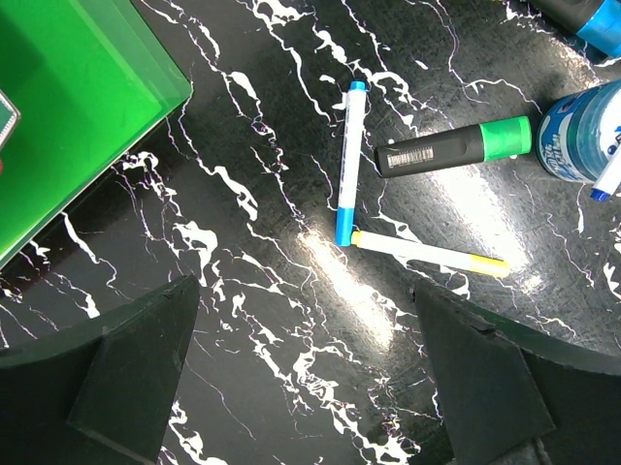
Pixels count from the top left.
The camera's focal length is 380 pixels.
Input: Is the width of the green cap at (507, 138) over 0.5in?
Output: Yes
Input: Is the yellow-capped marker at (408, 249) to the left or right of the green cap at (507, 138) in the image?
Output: Left
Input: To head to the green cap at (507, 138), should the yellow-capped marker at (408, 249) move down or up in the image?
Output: Up
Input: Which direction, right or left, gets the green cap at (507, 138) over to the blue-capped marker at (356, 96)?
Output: Left
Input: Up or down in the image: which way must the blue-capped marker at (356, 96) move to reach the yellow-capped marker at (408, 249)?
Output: Down
